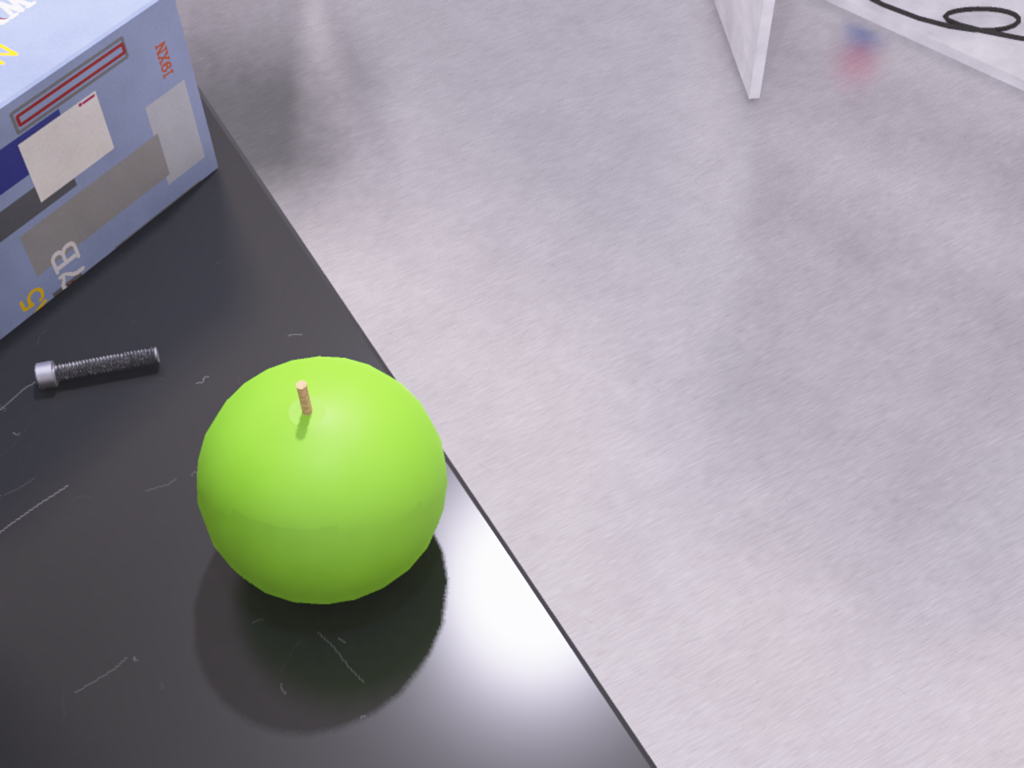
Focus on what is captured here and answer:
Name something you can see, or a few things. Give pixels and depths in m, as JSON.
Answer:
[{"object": "bolt", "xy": [93, 366], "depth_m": 0.396}]

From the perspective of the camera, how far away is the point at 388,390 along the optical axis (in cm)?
33.0

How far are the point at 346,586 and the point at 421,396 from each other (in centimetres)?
113.9

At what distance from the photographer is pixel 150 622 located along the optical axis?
13.75 inches

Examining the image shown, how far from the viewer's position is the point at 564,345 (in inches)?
59.09

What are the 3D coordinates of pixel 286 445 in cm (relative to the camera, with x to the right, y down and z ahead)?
(-5.3, 1.4, 31.4)

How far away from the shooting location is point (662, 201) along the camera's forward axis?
163.9 cm

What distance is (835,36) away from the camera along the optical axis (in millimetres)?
1829

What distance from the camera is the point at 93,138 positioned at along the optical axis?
401 mm

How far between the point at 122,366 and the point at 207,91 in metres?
1.467

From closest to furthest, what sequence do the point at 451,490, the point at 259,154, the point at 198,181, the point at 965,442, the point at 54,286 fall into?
the point at 451,490 < the point at 54,286 < the point at 198,181 < the point at 965,442 < the point at 259,154

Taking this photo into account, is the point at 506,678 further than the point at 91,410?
No

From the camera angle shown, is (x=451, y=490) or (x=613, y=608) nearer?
(x=451, y=490)

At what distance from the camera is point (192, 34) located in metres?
1.860

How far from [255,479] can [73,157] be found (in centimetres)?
14.2

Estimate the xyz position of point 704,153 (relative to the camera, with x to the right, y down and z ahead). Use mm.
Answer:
(242, -290, 1690)

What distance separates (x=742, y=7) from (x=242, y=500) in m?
1.548

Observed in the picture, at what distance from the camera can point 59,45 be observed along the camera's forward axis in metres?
0.383
